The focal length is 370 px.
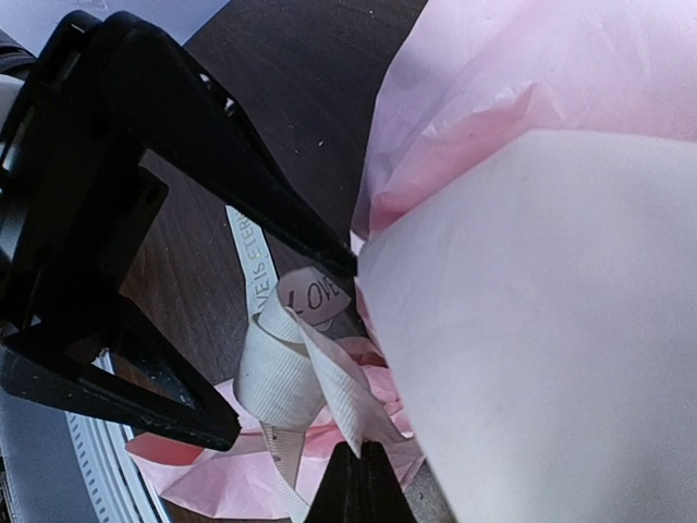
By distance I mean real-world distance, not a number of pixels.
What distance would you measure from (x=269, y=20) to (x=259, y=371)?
0.405 m

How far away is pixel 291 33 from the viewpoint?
1.078 ft

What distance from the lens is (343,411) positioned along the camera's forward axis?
0.084 metres

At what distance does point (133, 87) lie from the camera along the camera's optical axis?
0.061 m

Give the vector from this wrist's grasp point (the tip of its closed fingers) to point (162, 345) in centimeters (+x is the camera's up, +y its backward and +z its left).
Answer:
(2.3, -2.8, 7.1)

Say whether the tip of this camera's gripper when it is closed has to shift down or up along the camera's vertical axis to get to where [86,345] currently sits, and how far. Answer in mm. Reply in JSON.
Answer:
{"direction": "up", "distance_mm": 27}

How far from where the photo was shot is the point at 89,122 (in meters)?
0.066

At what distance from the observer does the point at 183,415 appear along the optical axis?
0.319 ft

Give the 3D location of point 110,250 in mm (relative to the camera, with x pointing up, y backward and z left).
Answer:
(3, -111, 86)

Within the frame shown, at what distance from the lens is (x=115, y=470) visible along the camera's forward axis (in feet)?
0.861

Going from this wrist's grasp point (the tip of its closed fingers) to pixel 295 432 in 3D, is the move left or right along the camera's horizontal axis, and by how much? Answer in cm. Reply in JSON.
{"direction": "left", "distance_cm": 2.0}

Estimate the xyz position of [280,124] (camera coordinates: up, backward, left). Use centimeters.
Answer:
(11.1, -28.8, 6.1)

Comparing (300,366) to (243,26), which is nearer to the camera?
(300,366)

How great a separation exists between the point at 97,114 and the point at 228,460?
0.161 meters

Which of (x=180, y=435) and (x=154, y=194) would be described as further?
(x=154, y=194)

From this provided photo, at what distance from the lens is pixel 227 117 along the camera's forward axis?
0.241 ft

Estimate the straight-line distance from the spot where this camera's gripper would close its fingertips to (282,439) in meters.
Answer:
0.027

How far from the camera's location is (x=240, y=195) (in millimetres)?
77

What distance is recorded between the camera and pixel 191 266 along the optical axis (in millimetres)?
284

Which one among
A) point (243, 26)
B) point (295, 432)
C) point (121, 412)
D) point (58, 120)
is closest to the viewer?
point (58, 120)

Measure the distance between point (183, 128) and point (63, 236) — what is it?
49 mm

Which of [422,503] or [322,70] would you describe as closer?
[422,503]

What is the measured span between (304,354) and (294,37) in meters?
0.339

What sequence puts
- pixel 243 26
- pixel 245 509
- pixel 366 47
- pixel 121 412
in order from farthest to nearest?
pixel 243 26 > pixel 366 47 > pixel 245 509 > pixel 121 412

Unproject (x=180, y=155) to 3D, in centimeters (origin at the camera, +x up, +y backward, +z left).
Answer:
(2.2, -6.9, 3.6)

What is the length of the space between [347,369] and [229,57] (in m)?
0.403

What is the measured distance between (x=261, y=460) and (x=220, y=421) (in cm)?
7.2
